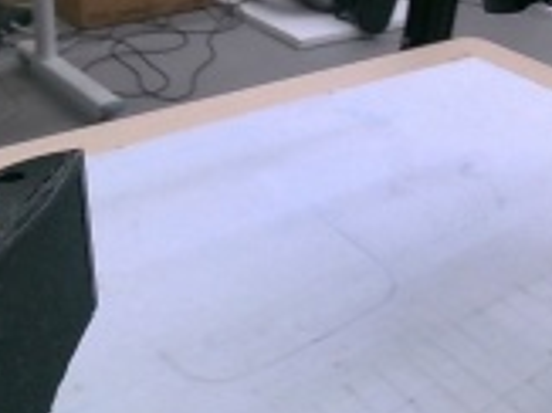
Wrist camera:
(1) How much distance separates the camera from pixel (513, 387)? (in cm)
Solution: about 36.7cm
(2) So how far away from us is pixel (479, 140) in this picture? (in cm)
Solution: about 58.9cm
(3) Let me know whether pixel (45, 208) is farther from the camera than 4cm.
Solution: yes
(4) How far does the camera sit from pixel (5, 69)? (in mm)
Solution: about 2206mm
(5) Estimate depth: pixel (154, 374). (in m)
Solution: about 0.359m
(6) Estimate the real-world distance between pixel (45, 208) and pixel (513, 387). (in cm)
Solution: about 32.8cm
